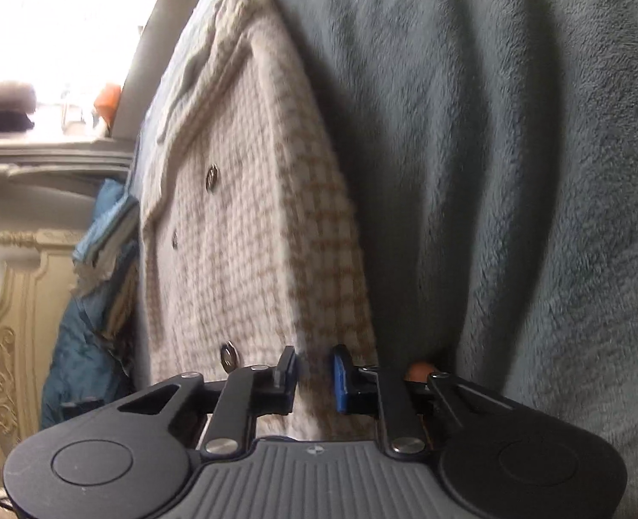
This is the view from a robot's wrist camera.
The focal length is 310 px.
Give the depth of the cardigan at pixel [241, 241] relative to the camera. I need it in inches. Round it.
Approx. 10 inches.
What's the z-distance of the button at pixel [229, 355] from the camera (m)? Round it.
Approx. 0.25 metres.
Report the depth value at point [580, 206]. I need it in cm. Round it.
Approx. 8 centimetres.
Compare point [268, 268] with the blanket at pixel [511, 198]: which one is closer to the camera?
The blanket at pixel [511, 198].
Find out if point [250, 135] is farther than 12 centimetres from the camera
Yes.
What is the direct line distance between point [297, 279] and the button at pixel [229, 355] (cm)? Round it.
Approx. 15 centimetres.
